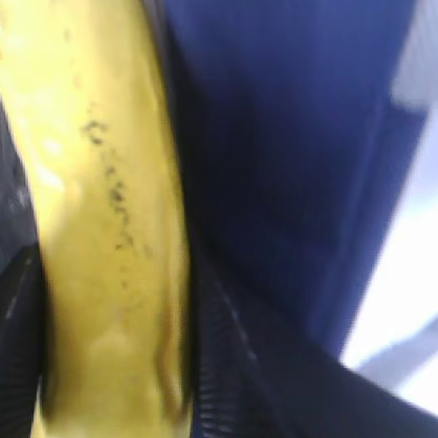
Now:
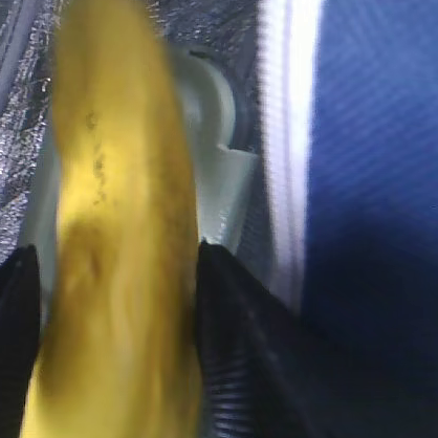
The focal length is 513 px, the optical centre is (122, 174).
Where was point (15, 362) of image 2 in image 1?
on the gripper
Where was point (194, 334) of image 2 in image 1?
on the gripper
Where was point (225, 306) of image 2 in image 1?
on the gripper
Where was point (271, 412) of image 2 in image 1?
on the gripper
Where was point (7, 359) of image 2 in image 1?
on the gripper
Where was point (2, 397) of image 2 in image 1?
on the gripper
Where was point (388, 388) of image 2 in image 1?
on the gripper
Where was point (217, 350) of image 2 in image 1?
on the gripper
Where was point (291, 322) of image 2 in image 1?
on the gripper
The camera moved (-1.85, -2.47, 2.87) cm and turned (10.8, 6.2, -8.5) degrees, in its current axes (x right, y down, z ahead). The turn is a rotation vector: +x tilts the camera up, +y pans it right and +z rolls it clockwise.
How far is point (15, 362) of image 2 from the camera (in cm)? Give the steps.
Match in image 1: it moves with the camera, so can't triangulate
Estimated depth ≈ 9.5 cm
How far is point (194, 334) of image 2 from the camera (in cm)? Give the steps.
Match in image 1: it moves with the camera, so can't triangulate
Estimated depth ≈ 11.5 cm
